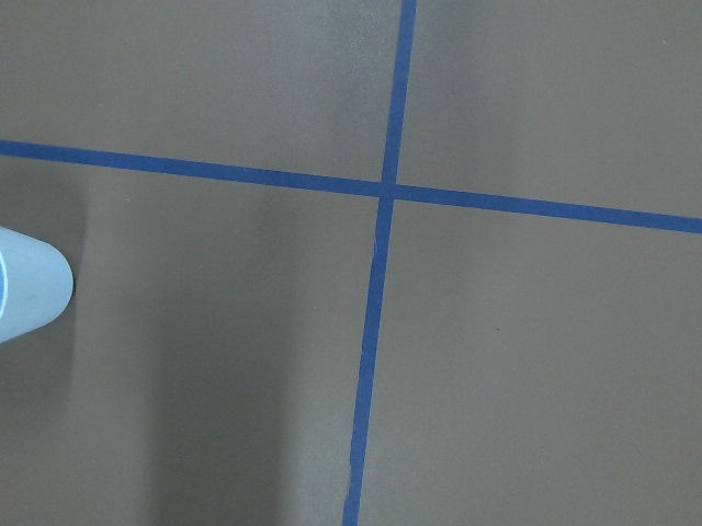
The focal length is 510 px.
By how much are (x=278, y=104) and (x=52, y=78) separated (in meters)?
0.15

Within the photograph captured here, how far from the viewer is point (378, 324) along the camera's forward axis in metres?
0.34

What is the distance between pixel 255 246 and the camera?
340mm

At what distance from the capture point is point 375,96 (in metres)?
0.34

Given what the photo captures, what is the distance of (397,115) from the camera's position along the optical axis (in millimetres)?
345

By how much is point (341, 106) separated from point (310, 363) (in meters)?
0.17

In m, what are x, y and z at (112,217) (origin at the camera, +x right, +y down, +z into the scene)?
(-0.160, -0.029, 0.338)

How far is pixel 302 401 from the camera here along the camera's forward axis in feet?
1.11

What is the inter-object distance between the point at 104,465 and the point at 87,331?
0.09 meters

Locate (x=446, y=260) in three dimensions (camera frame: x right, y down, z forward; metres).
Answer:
(0.065, -0.001, 0.343)

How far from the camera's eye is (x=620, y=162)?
0.35 metres

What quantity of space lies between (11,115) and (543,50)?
1.194ft

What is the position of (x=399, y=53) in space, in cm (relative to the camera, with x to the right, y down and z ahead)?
(3.3, -14.2, 34.6)

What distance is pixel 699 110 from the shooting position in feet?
1.15

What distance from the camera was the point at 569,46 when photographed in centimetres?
34.9

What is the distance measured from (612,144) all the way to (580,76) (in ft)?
0.17

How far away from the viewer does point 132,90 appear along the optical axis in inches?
13.42

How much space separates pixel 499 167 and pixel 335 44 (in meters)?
0.14
